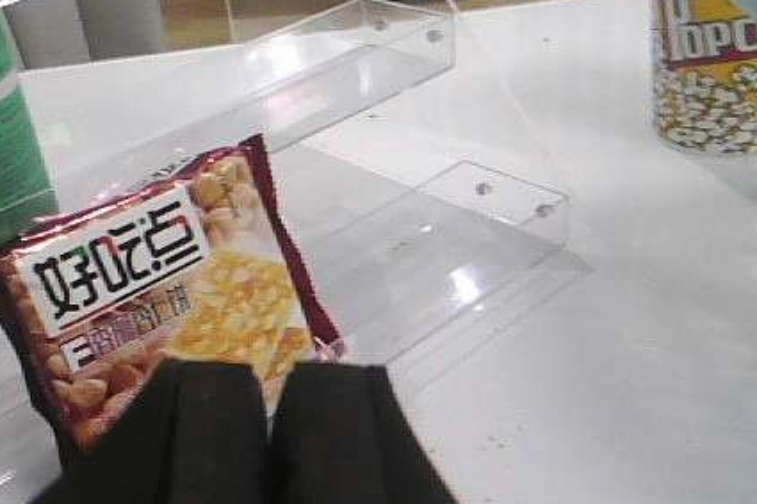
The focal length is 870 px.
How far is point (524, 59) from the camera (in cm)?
76.3
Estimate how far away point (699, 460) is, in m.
0.364
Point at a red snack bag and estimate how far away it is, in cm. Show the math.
Position in the image: (184, 266)
Opposite edges: (24, 371), (298, 256)
Span in pixels = √((298 - 24)² + (371 - 256)²) = 297 px
Actual span ≈ 13.5 cm
Distance from the camera = focal length · actual span / span in pixels = 870 · 13.5 / 297 = 39.5 cm
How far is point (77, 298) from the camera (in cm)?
35.0
